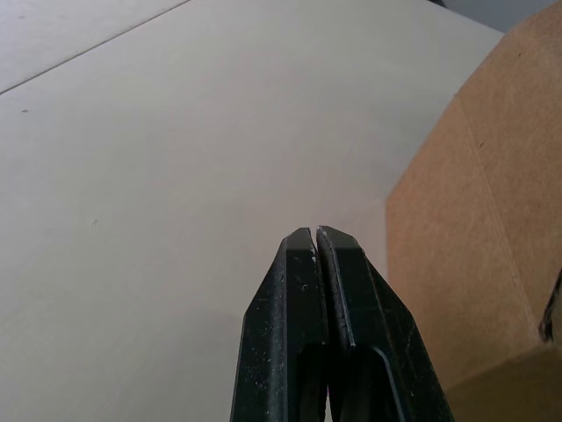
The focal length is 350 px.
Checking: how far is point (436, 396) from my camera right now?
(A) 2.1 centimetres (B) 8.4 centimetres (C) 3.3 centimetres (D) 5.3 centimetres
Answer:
D
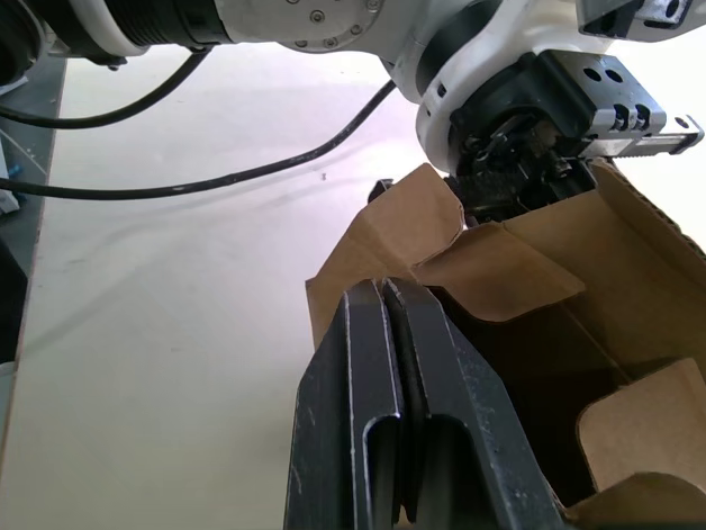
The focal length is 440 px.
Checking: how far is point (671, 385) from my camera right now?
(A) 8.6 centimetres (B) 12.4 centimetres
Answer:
A
